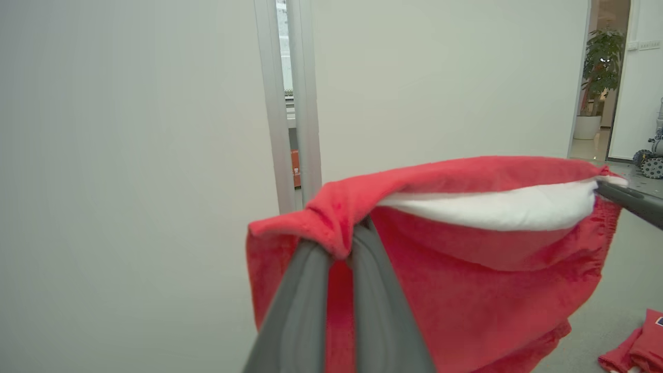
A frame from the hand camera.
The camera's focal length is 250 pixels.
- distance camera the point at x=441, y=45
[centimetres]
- roughly 51.0 centimetres
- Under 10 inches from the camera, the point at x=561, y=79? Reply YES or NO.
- NO
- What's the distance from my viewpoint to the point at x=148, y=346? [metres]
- roughly 0.386 metres
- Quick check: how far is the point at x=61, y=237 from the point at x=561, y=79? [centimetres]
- roughly 116.8 centimetres
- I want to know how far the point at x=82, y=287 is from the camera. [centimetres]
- roughly 33.4 centimetres
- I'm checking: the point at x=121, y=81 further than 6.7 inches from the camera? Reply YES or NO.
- YES
